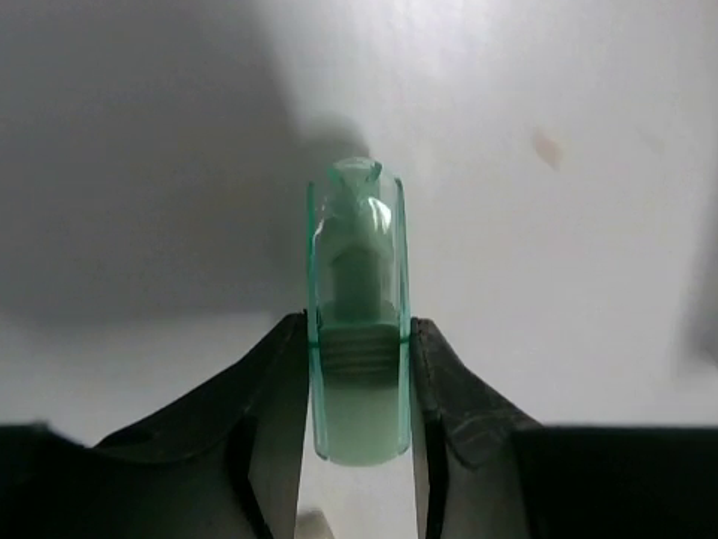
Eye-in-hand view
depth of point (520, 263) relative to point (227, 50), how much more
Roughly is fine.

The gap is 5cm.

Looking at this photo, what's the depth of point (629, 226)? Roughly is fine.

Approximately 16cm.

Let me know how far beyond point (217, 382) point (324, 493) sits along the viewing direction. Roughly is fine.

About 11cm.

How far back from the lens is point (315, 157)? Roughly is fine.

13cm from the camera.

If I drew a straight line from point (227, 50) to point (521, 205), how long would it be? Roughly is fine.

They're about 8cm apart.

